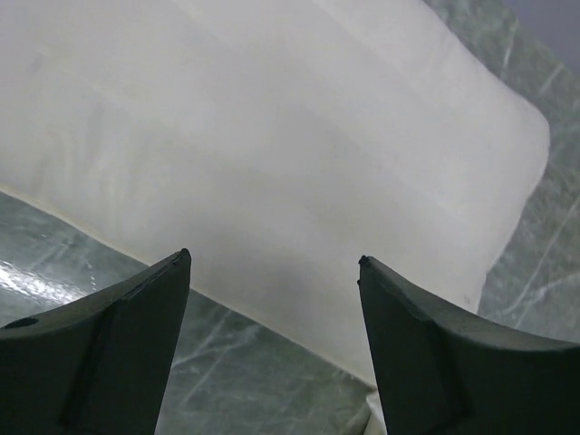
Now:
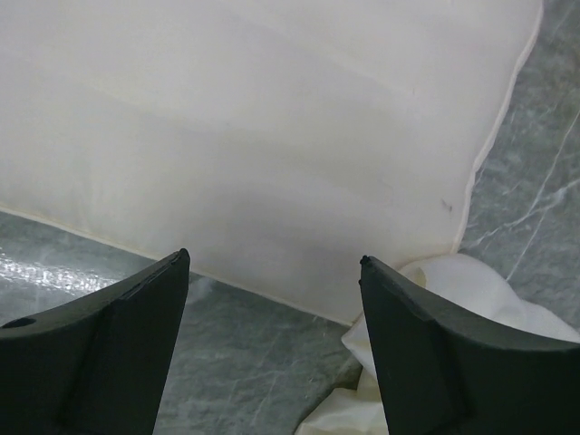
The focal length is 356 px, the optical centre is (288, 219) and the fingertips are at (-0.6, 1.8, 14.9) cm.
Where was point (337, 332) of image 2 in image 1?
[352, 389]
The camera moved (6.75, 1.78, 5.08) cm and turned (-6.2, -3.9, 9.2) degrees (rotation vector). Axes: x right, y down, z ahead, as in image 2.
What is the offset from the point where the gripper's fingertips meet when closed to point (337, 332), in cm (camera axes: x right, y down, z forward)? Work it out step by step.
Same point in image 1: (352, 389)
Lens distortion: small
Corrected for the turn = (352, 389) rotated by (6.2, 3.9, -9.2) degrees = (397, 333)
Parallax in x = 397 - 337 = 60 px
Pixels from centre = 397 - 288 = 109 px
Depth = (focal length * move right - pixels from centre * move ahead) / parallax = (356 * 6.75 - 109 * 5.08) / 60 = (2403 - 553.72) / 60 = 1849.28 / 60 = 30.8 cm
Right of the camera = (x - centre x) * depth / focal length = (337 - 288) * 30.8 / 356 = 4.2 cm
Down from the camera = (y - centre y) * depth / focal length = (332 - 219) * 30.8 / 356 = 9.8 cm
Offset = (right, down, depth) - fingertips = (4.2, 9.8, 30.8) - (-0.6, 1.8, 14.9) = (4.8, 8.0, 15.9) cm
Between the fingers? no
